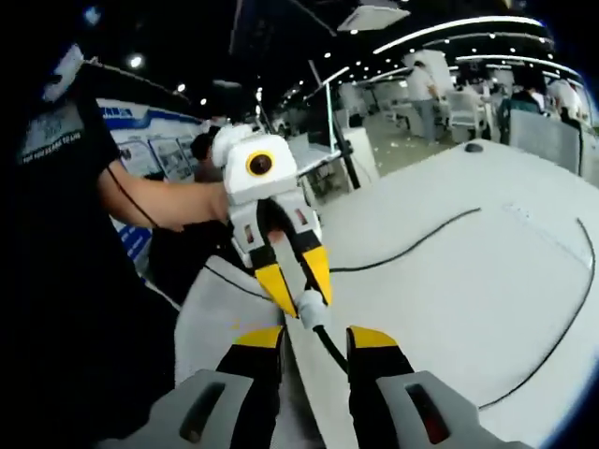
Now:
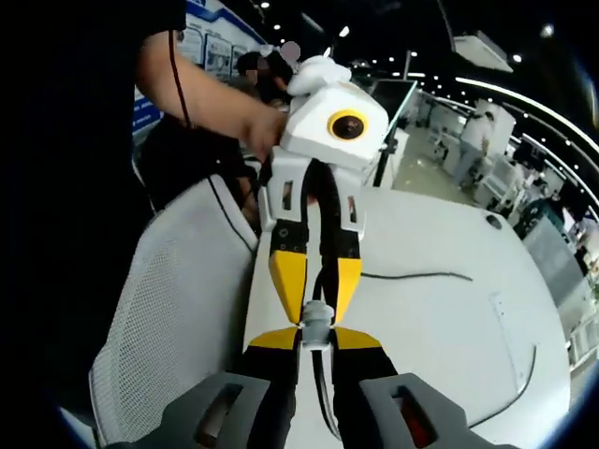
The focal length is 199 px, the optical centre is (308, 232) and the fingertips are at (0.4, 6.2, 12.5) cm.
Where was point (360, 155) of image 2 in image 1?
[285, 177]
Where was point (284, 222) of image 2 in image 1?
[254, 251]
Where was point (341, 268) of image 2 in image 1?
[308, 260]
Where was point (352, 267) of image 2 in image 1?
[317, 255]
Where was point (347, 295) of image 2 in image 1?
[324, 275]
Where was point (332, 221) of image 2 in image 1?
[291, 233]
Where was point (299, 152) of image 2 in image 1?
[244, 202]
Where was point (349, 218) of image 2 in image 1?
[301, 223]
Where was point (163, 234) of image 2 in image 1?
[190, 323]
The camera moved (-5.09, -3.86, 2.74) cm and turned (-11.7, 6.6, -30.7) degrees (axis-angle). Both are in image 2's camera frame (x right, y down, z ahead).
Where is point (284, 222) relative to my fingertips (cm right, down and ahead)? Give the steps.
In image 1: (254, 251)
Lens distortion: small
With the camera's turn undone = (254, 251) rotated by (11.7, -6.6, 30.7) degrees = (237, 174)
Shift in y = 174 − 222 = -48 px
Pixels from centre = 174 − 232 = -58 px
Depth = (focal length × move down − pixels from centre × move ahead) ÷ shift = (199 × (-3.86) − (-58) × 2.74) ÷ (-48) = (-768.14 − (-158.92)) ÷ (-48) = -609.22 ÷ (-48) = 12.7 cm
Right of the camera = (x − centre x) × depth ÷ focal length = (284 − 308) × 12.7 ÷ 199 = -1.5 cm
Down from the camera = (y − centre y) × depth ÷ focal length = (222 − 232) × 12.7 ÷ 199 = -0.6 cm
Offset = (right, down, depth) − fingertips = (-1.5, -0.6, 12.7) − (0.4, 6.2, 12.5) = (-1.9, -6.8, 0.2) cm
Between the fingers? no
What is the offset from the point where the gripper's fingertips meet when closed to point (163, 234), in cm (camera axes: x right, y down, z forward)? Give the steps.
In image 1: (190, 323)
Lens distortion: too large to triangulate
Depth ≈ 20.6 cm
Right of the camera ≈ -18.8 cm
Down from the camera ≈ 0.3 cm
Offset = (right, down, depth) − fingertips = (-18.8, 0.3, 20.6) − (0.4, 6.2, 12.5) = (-19.2, -5.9, 8.1) cm
Between the fingers? no
